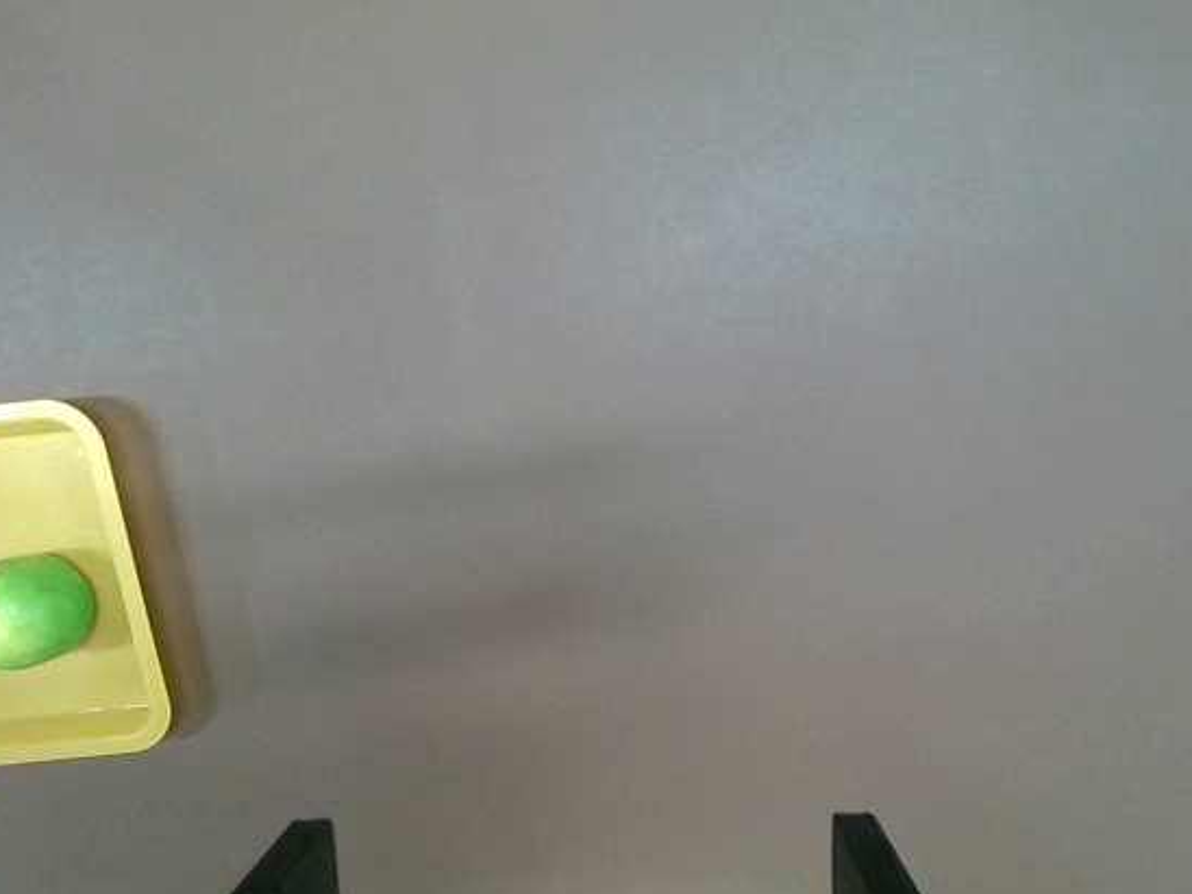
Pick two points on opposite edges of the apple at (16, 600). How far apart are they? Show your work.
Physical span ≈ 7.5 cm
Opposite edges: (9, 560), (30, 667)
Apparent span = √((30 - 9)² + (667 - 560)²) = 109 px
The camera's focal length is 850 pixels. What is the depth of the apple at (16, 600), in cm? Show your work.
Depth = focal length × physical span / apparent span = 850 × 7.5 / 109 = 58.5 cm
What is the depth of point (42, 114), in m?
0.55
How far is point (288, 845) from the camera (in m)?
0.14
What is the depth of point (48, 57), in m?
0.54
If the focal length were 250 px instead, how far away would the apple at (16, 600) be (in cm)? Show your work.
Depth = focal length × physical span / apparent span = 250 × 7.5 / 109 = 17.2 cm
